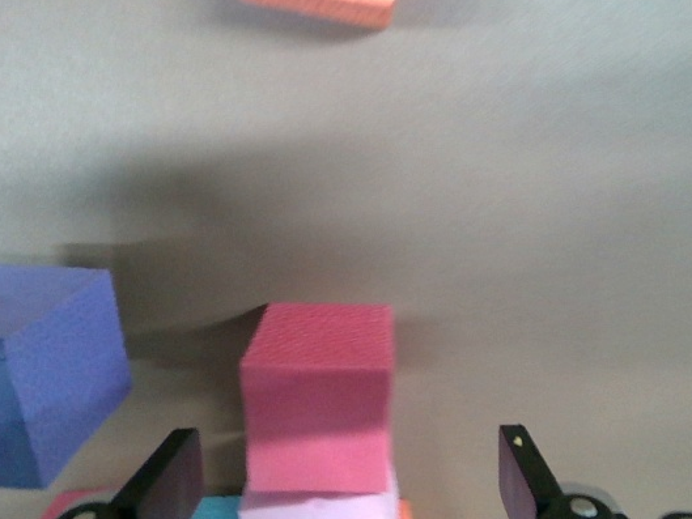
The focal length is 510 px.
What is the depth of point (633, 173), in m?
0.236
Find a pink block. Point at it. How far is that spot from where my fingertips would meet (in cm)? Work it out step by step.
Where the fingertips would meet: at (351, 433), depth ≈ 16.4 cm
Pink block: at (317, 368), depth ≈ 18.8 cm
Forward = object depth - fingertip depth = 18.8 - 16.4 = 2.4 cm
Right of the fingertips ≈ -1.4 cm
Down from the fingertips ≈ -1.6 cm
Straight-line distance = √(forward² + right² + down²) = √(2.4² + (-1.4)² + (-1.6)²) = 3.2 cm
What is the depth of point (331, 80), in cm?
22.1
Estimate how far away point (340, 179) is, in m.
0.234
